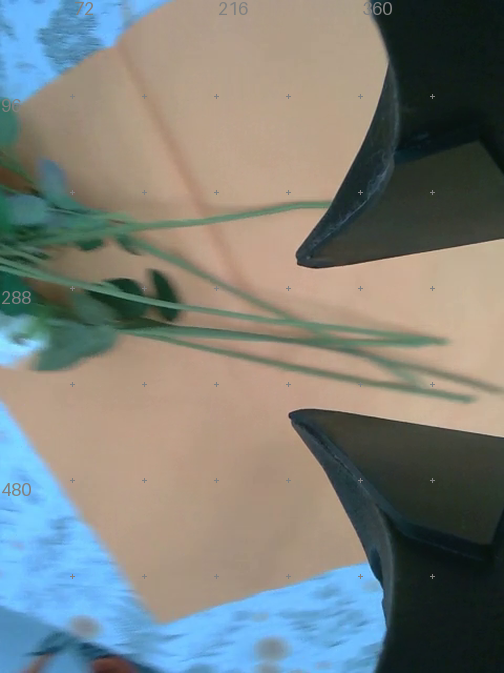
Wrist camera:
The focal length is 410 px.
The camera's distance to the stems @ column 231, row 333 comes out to 39.4 centimetres.
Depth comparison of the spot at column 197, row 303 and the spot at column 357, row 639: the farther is the spot at column 357, row 639.
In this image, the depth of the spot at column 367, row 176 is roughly 8.2 centimetres.
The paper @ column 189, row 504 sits 45.6 centimetres from the camera.
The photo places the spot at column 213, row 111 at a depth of 34.2 centimetres.
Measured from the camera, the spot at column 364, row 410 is 41.0 centimetres away.
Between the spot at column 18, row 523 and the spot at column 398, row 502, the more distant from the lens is the spot at column 18, row 523.
